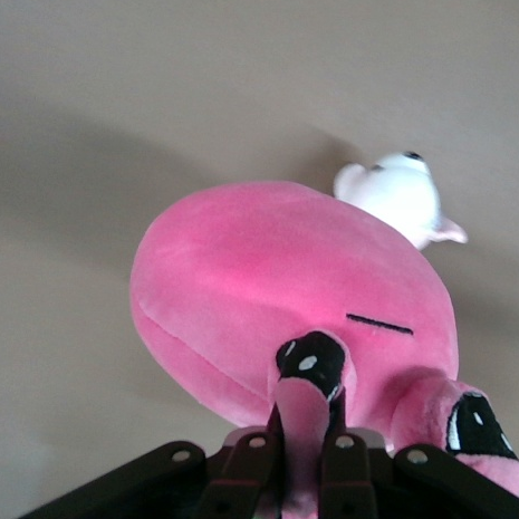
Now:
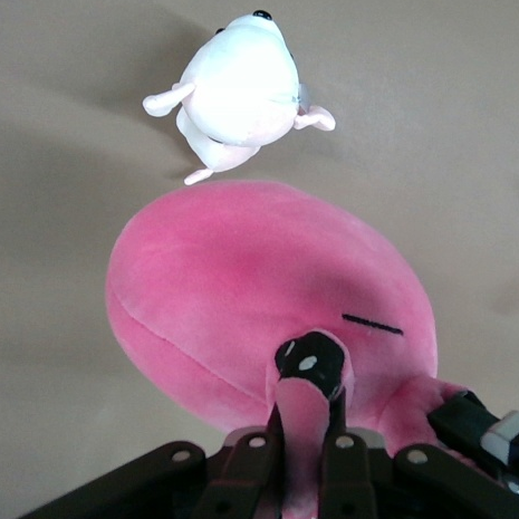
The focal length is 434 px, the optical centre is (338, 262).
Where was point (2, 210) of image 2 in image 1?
hidden
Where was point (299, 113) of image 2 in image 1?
[437, 231]
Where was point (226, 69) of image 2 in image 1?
[386, 205]
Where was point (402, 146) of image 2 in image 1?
[509, 230]
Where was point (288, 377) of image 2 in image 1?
on the gripper
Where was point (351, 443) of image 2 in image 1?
on the gripper
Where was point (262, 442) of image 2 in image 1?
on the gripper
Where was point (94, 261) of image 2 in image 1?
hidden
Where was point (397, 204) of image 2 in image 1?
[500, 280]
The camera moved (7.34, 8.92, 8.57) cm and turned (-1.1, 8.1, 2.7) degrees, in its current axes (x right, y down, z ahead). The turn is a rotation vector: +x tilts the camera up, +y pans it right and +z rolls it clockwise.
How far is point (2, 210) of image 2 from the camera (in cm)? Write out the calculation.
Same point in image 1: hidden, so can't triangulate
Depth ≈ 44.7 cm
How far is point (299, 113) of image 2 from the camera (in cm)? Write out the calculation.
Same point in image 1: (437, 231)
Lens distortion: small
Without the rotation = (437, 231) rotated by (1.1, -8.1, -2.7) degrees = (372, 220)
Disparity in y = 220 - 113 = 107 px
Pixels from centre = 220 - 262 = -42 px
Depth = (focal length * move down - pixels from centre * move ahead) / disparity = (434 * 8.92 - (-42) * 8.57) / 107 = (3871.28 - (-359.94)) / 107 = 4231.22 / 107 = 39.5 cm
